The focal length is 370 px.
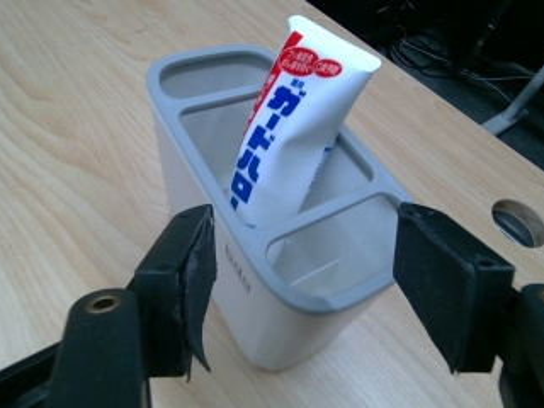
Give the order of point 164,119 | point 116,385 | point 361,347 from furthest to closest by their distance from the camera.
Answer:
point 361,347, point 164,119, point 116,385

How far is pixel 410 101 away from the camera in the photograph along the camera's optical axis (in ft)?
1.293

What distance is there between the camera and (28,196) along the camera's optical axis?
25.8 cm

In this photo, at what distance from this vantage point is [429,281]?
0.082 meters

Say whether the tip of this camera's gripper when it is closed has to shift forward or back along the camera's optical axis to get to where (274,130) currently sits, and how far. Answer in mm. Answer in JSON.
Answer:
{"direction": "forward", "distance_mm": 44}

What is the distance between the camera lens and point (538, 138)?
150.7cm

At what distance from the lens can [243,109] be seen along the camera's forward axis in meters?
0.194

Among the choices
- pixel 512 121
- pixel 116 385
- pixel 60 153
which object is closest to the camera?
pixel 116 385

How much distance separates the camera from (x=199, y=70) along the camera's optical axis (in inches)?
7.67

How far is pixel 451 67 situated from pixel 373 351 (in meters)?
1.809

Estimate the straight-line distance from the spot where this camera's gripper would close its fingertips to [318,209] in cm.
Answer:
3.7

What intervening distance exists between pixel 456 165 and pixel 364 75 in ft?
0.811

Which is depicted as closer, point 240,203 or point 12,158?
point 240,203

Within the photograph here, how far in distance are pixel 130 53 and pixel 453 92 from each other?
159.3cm

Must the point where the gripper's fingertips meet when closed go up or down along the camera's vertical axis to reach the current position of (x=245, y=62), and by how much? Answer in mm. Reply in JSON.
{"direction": "up", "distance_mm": 86}

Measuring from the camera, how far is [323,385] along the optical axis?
0.708 feet

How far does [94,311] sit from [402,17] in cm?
193.8

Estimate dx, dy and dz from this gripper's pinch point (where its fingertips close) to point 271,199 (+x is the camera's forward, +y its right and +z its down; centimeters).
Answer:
(5.3, -1.0, -1.0)

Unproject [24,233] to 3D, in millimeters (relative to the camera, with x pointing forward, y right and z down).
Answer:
(241, -162, 20)

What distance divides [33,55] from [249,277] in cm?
34.1

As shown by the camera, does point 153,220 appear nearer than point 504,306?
No

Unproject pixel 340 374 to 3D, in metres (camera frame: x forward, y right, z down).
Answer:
(0.220, 0.041, 0.103)

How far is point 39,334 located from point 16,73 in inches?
9.46

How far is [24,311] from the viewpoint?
0.701 feet

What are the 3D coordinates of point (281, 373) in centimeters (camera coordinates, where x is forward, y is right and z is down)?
(21.6, 0.6, 9.9)

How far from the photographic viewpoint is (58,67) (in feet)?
1.112

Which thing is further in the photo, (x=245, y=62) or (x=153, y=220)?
(x=153, y=220)
